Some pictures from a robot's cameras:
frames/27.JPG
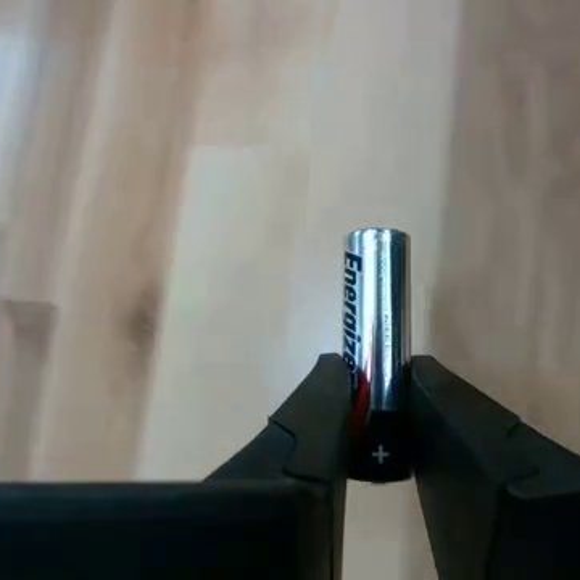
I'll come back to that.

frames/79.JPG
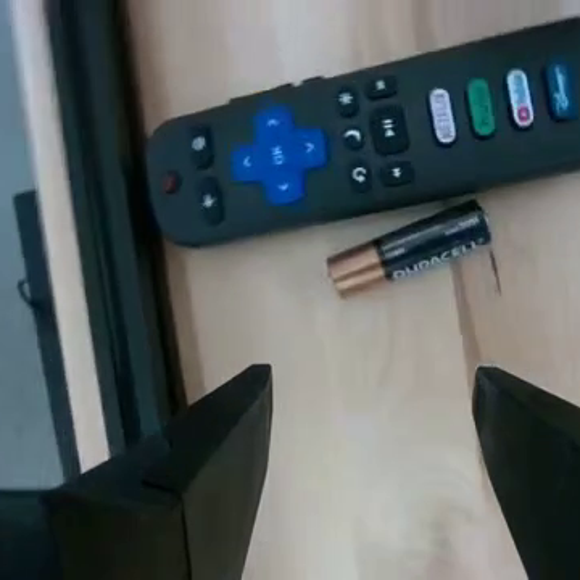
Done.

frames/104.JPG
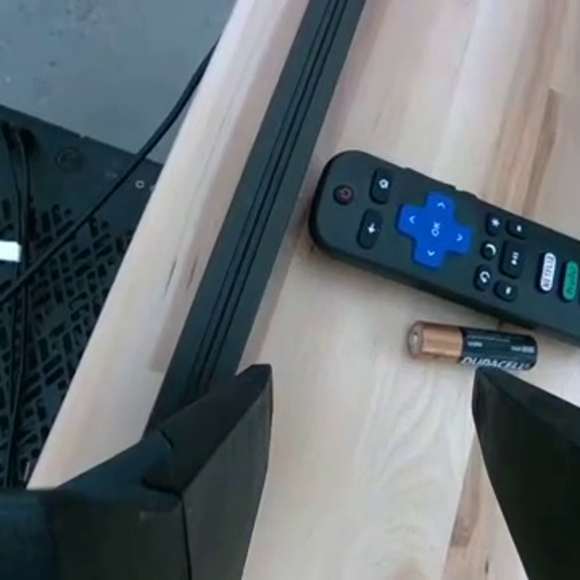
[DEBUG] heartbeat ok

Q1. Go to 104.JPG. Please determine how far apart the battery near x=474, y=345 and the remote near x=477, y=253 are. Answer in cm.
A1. 3.3

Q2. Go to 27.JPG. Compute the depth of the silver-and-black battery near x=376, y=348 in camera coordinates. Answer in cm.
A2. 9.8

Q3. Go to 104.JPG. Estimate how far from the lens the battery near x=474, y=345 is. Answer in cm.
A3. 18.9

